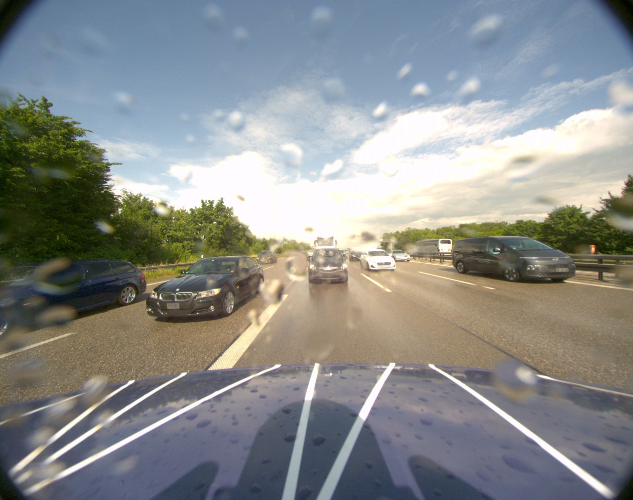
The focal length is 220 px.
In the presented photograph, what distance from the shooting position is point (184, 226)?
2654 cm

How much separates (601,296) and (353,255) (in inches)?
841

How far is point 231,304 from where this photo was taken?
18.0ft

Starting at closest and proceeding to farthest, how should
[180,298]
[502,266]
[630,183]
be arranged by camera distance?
[180,298] < [502,266] < [630,183]

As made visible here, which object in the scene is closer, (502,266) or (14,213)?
(502,266)

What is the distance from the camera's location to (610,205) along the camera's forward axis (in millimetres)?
27846

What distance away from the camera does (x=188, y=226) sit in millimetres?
25572

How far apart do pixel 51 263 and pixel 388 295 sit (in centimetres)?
1635

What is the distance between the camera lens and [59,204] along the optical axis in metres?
11.3

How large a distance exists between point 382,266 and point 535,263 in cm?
745

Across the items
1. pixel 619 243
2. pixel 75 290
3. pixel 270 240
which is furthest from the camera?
pixel 270 240

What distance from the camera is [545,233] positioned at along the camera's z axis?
37333 mm

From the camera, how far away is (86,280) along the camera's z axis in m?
5.68

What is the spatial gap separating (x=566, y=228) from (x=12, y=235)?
55904mm

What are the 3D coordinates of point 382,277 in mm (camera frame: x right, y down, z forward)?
(3594, 1388, 12427)

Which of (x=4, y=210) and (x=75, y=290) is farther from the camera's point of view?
(x=4, y=210)

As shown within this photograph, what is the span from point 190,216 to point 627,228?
5431cm

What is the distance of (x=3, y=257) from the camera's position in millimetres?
10027

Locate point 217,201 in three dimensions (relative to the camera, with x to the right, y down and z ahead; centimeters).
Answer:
(-1375, -705, 3066)

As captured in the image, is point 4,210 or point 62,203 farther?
point 62,203

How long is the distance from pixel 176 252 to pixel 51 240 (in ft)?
34.3

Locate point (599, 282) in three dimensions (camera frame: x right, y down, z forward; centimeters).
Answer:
(1125, 121, 886)

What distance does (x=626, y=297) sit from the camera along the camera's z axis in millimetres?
6617
